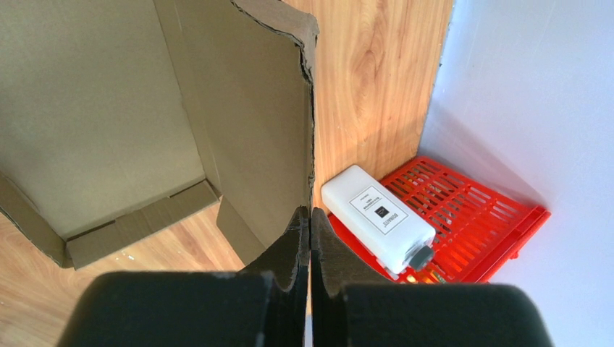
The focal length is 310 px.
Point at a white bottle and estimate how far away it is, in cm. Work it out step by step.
Pixel: (395, 234)
Edges: (337, 176), (426, 264)
Span in the image = √((426 - 337)² + (264 - 176)²) = 125 px
Physical span ≈ 17.6 cm
Depth = focal length × physical span / span in the image = 310 × 17.6 / 125 = 43.6 cm
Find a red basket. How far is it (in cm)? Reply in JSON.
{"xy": [484, 225], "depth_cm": 49.5}
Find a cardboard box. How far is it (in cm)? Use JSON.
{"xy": [156, 90], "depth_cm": 24.1}
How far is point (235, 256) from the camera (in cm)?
45.1
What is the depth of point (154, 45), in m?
0.222
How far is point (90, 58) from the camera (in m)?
0.203
